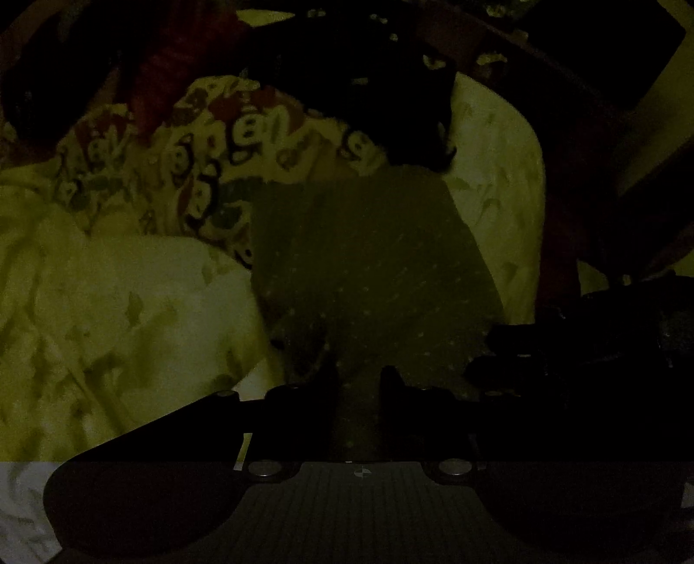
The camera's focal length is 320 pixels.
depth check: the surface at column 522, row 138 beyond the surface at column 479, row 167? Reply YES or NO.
YES
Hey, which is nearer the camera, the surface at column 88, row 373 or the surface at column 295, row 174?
The surface at column 88, row 373, I think.
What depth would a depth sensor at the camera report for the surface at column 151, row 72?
Looks like 30.9 cm.
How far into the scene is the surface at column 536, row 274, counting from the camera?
Approximately 39.0 cm.
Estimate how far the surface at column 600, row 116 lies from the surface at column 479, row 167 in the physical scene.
Around 121.0 cm.
